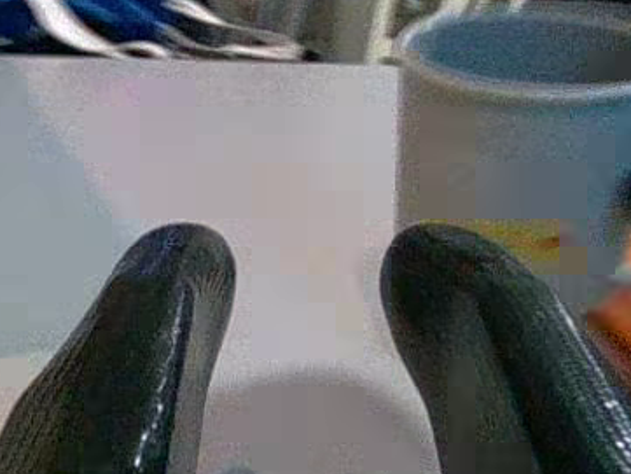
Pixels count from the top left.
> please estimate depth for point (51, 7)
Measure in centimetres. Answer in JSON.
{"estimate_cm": 72.6}
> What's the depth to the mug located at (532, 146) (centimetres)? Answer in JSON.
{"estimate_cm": 20.1}
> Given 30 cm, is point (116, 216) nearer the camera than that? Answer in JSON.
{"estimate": false}
